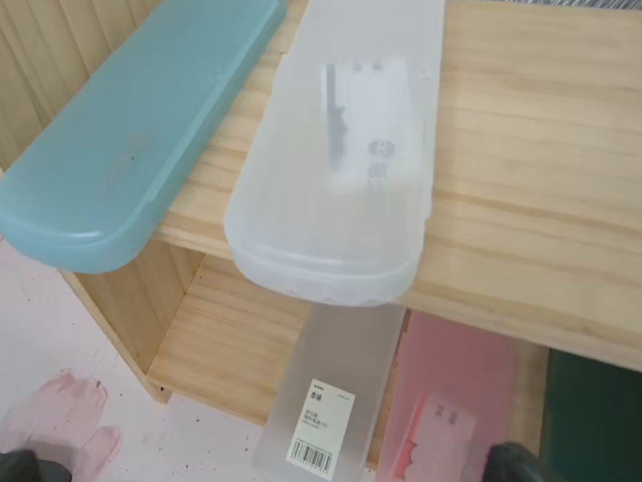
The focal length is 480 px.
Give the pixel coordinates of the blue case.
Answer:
(136, 117)

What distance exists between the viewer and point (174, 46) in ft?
0.81

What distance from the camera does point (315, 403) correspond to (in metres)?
0.35

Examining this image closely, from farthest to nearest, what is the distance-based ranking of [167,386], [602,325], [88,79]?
[167,386]
[88,79]
[602,325]

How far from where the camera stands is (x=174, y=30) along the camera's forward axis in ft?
0.84

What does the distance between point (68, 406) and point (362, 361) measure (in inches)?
11.37

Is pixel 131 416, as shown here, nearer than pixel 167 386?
No

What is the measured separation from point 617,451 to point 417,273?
0.798 ft

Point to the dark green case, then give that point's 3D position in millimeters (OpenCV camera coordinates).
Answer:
(606,446), at (176, 119, 340)

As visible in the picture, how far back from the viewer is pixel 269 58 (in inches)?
10.57

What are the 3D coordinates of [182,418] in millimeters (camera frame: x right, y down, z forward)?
(-131, 150, 436)

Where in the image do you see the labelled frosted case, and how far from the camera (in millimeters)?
(327, 396), 353 millimeters

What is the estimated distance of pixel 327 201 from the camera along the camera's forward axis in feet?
0.60

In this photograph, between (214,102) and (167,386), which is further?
(167,386)

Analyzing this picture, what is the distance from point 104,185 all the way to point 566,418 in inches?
12.78

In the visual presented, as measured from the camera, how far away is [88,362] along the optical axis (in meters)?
0.46

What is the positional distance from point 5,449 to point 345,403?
1.055 feet

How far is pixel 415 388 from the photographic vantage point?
0.36 m

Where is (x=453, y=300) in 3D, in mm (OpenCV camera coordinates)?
(45, 19, 180)

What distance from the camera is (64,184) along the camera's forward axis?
18.7 cm
